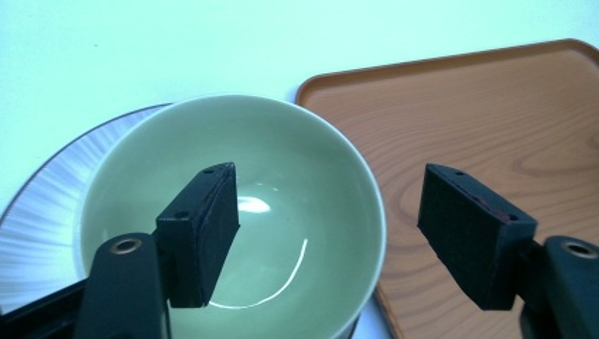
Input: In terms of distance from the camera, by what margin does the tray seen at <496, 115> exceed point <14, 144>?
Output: By about 9.5 cm.
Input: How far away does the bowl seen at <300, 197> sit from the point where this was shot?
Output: It's about 18.6 cm away.
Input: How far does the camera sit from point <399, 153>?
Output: The camera is 24.3 cm from point <399, 153>.
